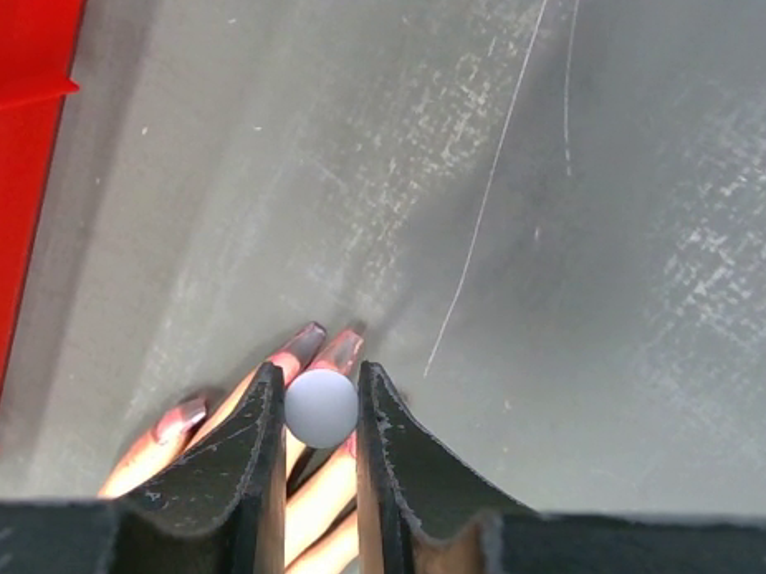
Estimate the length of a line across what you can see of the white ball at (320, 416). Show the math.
True span ≈ 1.6 cm
Edges: (320, 369), (320, 447)
Span in the image = 447 − 369 = 78 px
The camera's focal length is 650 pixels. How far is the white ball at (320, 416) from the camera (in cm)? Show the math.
Depth = focal length × true span / span in the image = 650 × 1.6 / 78 = 13.3 cm
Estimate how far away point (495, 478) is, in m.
0.20
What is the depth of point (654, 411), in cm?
17.3
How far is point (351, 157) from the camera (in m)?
0.17
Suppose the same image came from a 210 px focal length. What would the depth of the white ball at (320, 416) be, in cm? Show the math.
Depth = focal length × true span / span in the image = 210 × 1.6 / 78 = 4.3 cm
